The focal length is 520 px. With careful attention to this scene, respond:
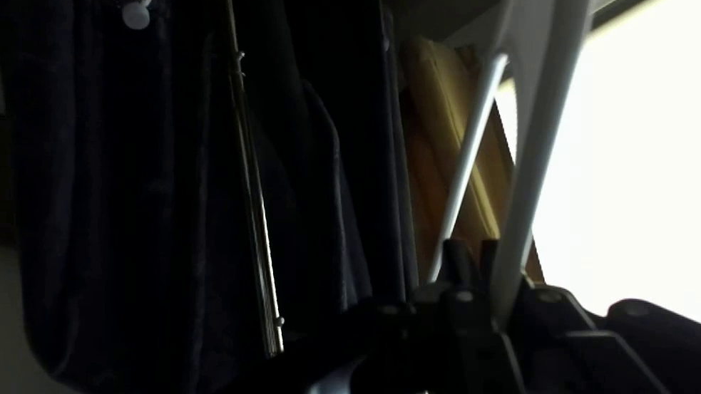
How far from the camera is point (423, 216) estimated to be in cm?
115.0

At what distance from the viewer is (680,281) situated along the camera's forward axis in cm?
105.4

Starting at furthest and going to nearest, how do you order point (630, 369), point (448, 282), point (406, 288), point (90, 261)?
point (406, 288), point (90, 261), point (448, 282), point (630, 369)

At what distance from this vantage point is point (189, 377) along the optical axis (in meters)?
0.461

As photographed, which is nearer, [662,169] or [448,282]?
[448,282]

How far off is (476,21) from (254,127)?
2.680 feet

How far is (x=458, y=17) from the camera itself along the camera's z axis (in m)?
1.364

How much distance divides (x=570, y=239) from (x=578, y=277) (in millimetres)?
93

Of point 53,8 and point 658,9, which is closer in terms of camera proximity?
point 53,8

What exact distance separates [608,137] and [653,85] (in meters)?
0.139

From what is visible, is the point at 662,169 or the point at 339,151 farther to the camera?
the point at 662,169

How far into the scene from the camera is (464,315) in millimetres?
117

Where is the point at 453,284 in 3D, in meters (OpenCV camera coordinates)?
(0.028, 0.023, 0.138)

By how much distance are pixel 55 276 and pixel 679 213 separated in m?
1.121

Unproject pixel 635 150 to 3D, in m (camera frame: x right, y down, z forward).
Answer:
(0.634, -0.103, 1.134)

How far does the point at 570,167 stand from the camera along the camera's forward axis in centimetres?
123.5

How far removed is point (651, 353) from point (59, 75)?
0.583 m

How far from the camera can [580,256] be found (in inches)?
47.39

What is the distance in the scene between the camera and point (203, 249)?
1.746 ft

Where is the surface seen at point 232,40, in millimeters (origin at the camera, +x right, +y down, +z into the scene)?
(-153, -205, 707)

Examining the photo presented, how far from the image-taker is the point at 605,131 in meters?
1.184

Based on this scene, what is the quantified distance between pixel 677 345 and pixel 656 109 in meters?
1.192

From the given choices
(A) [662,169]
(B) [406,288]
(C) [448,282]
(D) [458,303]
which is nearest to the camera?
(D) [458,303]
